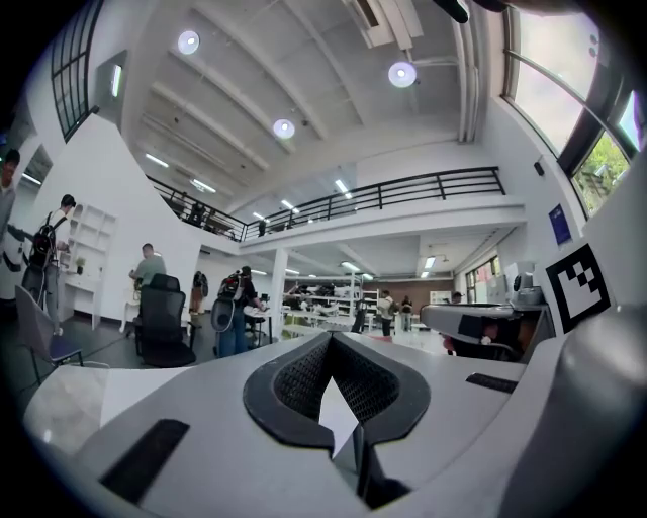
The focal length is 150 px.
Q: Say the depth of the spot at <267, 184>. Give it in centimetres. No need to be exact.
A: It's roughly 562 cm from the lens.
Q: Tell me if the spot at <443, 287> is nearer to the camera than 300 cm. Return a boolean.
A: false
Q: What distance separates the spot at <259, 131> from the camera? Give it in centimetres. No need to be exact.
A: Around 410 cm.
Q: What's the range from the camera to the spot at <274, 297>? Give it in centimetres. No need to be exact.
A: Roughly 369 cm.
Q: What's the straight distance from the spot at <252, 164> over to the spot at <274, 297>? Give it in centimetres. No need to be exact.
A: Around 550 cm, point to point.
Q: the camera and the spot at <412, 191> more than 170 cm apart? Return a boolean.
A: true
